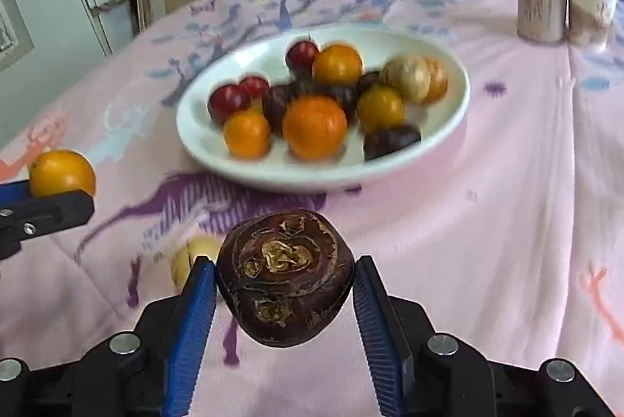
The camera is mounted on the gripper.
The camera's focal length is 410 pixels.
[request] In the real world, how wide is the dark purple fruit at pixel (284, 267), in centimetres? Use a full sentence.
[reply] The span of the dark purple fruit at pixel (284, 267) from edge to edge is 3.9 centimetres.
